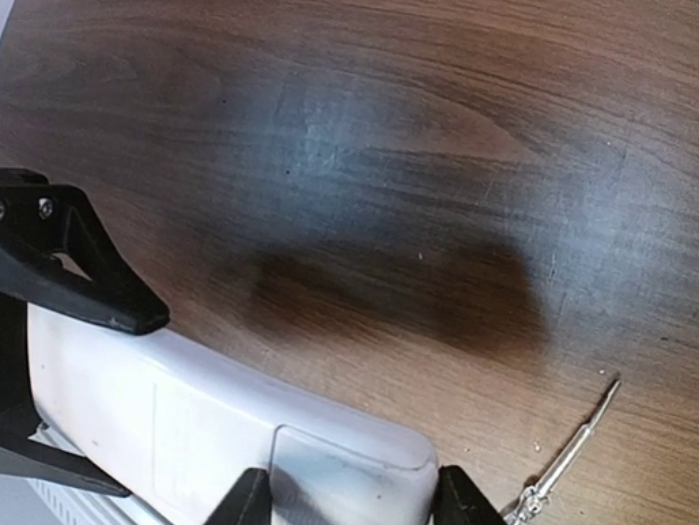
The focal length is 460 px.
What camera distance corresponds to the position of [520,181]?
0.181 meters

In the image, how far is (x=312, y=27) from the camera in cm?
22.3

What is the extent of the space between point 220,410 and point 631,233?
0.532ft

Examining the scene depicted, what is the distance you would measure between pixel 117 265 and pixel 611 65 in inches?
8.00

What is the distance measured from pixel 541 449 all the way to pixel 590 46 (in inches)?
6.87

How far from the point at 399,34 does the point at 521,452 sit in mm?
199

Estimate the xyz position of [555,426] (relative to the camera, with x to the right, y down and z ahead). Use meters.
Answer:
(0.086, 0.069, 0.173)

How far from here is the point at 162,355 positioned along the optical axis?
10.3 cm

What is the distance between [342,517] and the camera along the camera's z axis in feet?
0.281

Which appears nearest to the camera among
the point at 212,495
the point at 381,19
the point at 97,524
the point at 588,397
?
the point at 212,495

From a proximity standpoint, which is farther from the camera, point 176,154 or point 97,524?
point 97,524

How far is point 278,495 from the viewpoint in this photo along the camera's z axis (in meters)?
0.092

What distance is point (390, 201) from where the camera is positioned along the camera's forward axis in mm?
205

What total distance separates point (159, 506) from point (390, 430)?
0.072 meters

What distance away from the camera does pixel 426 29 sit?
0.648ft

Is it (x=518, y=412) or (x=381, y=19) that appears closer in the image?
(x=518, y=412)

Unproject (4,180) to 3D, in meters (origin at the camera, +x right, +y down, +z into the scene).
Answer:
(-0.118, -0.027, 0.126)

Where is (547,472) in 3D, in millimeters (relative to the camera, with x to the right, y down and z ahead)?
(85, 91, 173)

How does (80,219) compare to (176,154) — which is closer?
(80,219)

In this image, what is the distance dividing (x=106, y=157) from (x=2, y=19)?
1.263 feet

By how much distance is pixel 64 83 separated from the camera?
328 millimetres

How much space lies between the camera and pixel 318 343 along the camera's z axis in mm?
219

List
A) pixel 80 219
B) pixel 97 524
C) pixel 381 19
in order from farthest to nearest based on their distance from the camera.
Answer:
1. pixel 97 524
2. pixel 381 19
3. pixel 80 219
